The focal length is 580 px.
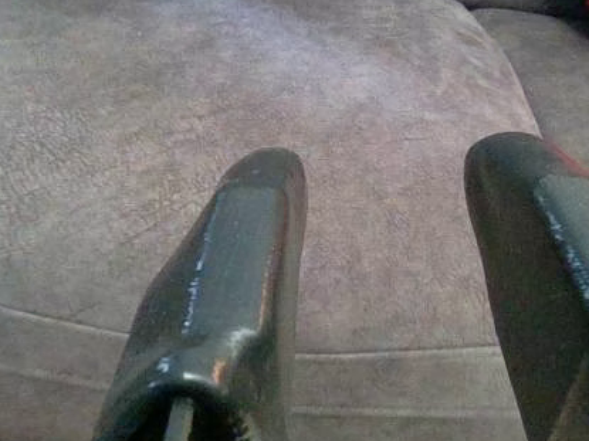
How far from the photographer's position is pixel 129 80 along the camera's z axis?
1.190 ft

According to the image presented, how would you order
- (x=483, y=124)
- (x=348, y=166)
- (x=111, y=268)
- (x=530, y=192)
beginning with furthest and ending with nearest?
(x=483, y=124)
(x=348, y=166)
(x=111, y=268)
(x=530, y=192)

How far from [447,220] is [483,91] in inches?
6.07

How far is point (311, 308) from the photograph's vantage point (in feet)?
1.047

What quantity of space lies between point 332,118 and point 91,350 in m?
0.201

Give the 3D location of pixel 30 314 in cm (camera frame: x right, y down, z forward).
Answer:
(-14.0, 4.9, 30.8)

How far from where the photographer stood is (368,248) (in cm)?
33.1

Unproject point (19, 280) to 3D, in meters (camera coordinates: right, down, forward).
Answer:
(-0.144, 0.031, 0.305)

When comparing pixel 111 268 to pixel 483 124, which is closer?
pixel 111 268

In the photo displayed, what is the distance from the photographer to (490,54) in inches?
20.78

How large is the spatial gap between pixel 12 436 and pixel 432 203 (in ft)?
0.963

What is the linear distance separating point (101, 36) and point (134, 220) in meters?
0.157

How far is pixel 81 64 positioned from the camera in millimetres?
368

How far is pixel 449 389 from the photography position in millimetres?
335

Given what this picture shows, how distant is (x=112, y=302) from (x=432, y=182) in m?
0.203

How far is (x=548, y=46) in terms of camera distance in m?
0.571

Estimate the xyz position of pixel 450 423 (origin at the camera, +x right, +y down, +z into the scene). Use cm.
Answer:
(9.2, 12.0, 34.4)

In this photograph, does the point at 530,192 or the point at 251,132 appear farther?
the point at 251,132

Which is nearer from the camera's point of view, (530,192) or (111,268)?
(530,192)

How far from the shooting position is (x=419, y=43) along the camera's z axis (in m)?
0.484

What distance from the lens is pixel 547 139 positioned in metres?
0.446

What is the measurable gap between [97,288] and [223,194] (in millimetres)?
256

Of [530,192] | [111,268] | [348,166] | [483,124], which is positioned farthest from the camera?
[483,124]
